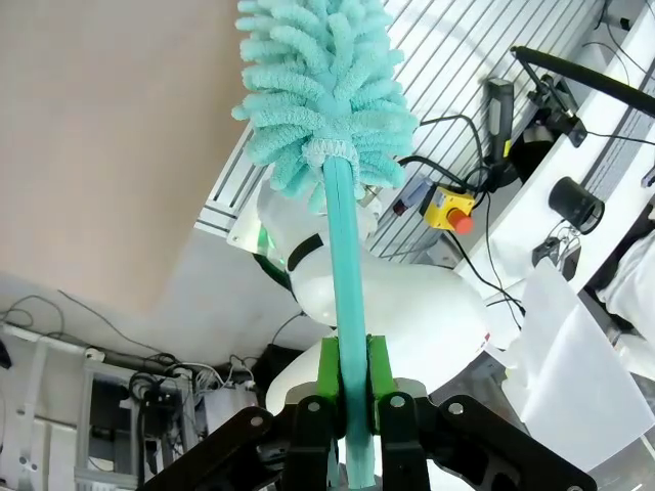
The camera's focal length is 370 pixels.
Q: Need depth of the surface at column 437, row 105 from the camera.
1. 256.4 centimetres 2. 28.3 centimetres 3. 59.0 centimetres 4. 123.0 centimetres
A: 3. 59.0 centimetres
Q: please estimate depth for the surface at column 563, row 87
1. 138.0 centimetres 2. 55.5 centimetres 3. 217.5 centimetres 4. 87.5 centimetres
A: 2. 55.5 centimetres
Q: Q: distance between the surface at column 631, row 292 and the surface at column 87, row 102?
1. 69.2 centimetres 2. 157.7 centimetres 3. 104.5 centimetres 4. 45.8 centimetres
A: 2. 157.7 centimetres
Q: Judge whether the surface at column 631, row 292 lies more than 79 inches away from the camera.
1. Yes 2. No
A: 2. No
